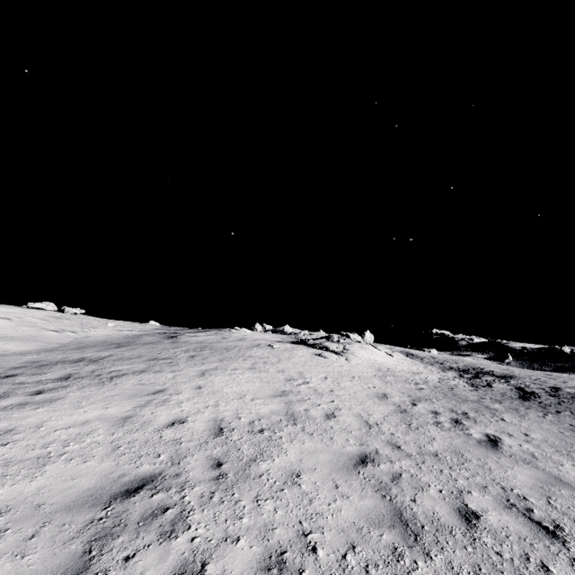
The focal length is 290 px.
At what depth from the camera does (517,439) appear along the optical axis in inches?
309

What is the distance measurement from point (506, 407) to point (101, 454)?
45.2 ft

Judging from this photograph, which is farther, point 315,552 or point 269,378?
point 269,378

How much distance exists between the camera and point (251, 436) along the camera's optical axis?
6.50m

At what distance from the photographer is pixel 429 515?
4.34m

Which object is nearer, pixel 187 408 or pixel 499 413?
pixel 187 408

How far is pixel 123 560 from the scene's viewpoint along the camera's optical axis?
3150 mm

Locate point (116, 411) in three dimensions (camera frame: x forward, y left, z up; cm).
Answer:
(688, 410, -298)

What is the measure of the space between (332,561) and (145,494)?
2.78 metres

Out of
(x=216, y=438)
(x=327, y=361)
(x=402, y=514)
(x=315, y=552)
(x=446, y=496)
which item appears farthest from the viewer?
(x=327, y=361)

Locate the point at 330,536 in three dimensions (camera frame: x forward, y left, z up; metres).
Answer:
(3.72, -0.55, -3.23)

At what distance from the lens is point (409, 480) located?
5.29 m

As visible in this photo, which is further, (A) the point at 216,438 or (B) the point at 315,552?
(A) the point at 216,438

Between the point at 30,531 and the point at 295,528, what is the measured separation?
3191 millimetres

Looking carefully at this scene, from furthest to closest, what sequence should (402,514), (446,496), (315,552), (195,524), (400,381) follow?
(400,381) → (446,496) → (402,514) → (195,524) → (315,552)

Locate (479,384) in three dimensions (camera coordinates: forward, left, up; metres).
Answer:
(17.20, -11.48, -5.78)

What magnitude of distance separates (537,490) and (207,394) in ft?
25.5

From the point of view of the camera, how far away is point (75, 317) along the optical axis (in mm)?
20203

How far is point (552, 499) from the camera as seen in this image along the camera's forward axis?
502 centimetres

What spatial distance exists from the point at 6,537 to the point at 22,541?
0.20 m

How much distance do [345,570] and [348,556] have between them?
0.20m

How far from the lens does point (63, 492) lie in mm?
4121

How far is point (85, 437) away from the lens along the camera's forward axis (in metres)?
5.68
